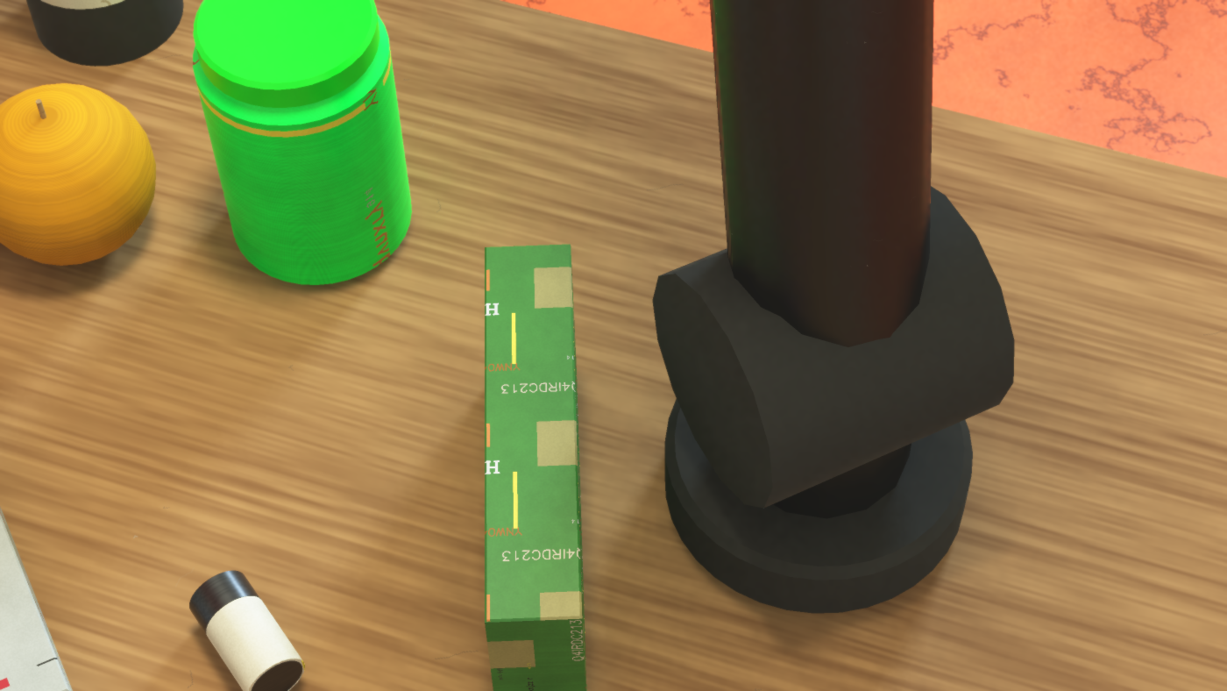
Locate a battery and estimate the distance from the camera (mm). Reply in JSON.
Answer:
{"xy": [245, 634], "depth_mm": 858}

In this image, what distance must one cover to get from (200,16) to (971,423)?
1.236ft

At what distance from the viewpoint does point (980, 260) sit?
809 mm

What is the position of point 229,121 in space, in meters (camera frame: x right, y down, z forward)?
(-0.163, -0.095, 0.911)

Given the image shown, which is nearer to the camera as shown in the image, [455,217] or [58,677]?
[58,677]

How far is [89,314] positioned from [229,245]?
2.83 inches

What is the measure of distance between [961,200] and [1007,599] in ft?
0.711

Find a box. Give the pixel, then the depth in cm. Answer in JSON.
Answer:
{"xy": [532, 473], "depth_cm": 82.6}

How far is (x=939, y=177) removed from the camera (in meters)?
1.030

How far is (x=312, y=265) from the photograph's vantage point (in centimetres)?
97.7

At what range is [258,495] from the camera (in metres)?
0.928

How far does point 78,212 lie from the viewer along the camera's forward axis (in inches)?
37.56

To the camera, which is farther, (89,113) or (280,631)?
(89,113)

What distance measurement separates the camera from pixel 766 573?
0.869 metres

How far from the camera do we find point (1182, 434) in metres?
0.940

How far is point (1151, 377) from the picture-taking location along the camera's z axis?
0.959 metres

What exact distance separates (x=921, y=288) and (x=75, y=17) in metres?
0.477

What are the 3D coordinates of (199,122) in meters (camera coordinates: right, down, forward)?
(-0.204, -0.110, 1.058)

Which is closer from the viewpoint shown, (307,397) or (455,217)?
(307,397)
